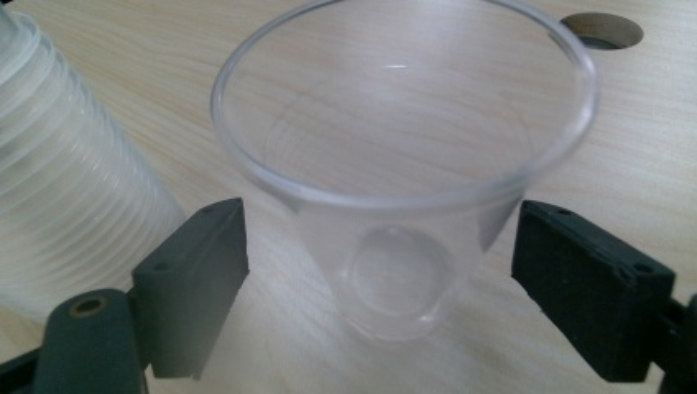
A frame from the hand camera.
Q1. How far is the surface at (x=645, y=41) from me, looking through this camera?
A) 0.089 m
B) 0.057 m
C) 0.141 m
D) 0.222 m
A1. D

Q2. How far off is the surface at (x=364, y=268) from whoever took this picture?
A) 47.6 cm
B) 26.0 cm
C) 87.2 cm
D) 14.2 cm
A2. D

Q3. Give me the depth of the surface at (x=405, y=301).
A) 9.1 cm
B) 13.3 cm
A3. B

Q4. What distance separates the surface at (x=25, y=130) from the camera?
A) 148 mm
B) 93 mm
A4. B

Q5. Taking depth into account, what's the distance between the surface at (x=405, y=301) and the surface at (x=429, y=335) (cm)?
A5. 1.5 cm

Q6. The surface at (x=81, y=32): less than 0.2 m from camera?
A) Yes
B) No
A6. B

